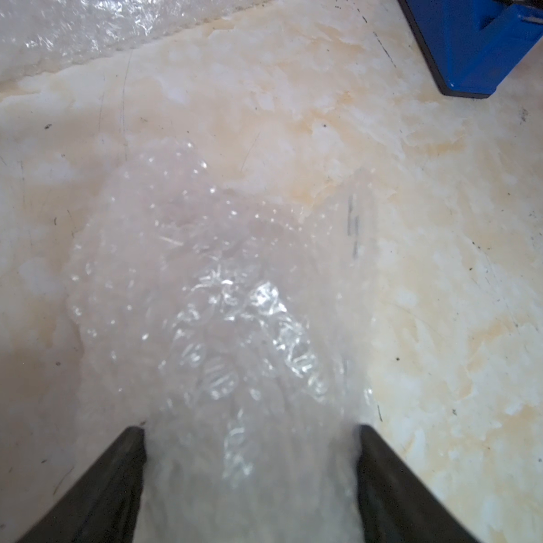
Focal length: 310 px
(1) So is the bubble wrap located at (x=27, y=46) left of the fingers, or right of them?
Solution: The bubble wrap located at (x=27, y=46)? left.
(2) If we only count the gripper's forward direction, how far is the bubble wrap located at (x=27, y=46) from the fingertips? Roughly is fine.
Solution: 0.13 metres in the pointing direction.
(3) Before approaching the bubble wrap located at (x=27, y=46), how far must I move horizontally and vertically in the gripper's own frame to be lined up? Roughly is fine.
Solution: Go 0.12 metres to the left and 0.11 metres up.
